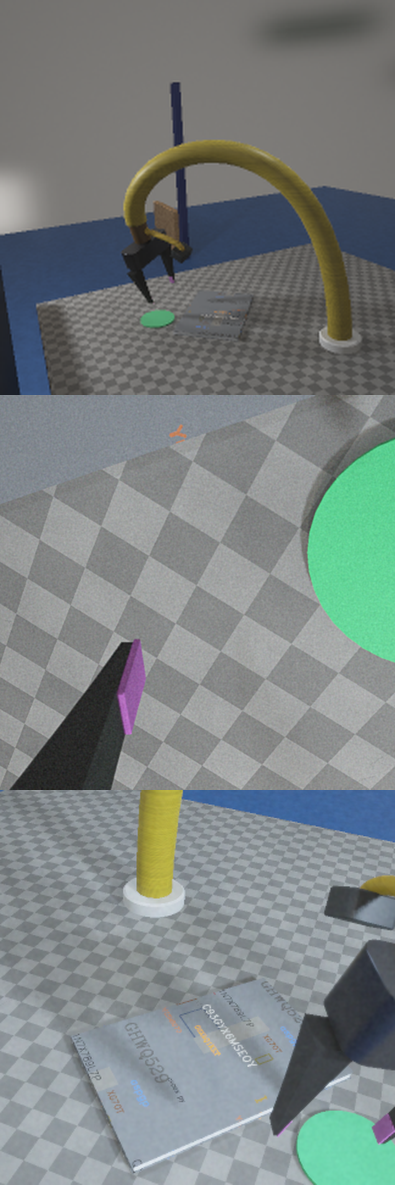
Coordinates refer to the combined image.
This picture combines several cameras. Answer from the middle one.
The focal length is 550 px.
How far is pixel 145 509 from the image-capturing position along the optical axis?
0.219m

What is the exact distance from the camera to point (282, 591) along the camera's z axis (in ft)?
0.701

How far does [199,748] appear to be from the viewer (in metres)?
0.272

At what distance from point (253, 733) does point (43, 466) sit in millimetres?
147

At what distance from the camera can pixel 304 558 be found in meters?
0.204

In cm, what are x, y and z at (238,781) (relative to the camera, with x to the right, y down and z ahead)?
(2.1, 9.5, 27.3)

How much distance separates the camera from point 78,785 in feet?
0.373

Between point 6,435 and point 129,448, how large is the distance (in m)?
0.051

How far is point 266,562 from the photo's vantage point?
21.0 cm

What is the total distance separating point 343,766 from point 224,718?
0.194ft

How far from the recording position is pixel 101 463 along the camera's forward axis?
20.5 centimetres

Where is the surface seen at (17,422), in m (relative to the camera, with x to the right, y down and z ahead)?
(-0.066, -0.063, 0.209)

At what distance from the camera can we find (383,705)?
0.726 ft

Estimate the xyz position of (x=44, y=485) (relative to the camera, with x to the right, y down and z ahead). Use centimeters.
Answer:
(-5.9, -4.1, 21.9)

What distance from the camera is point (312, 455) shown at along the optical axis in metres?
0.185
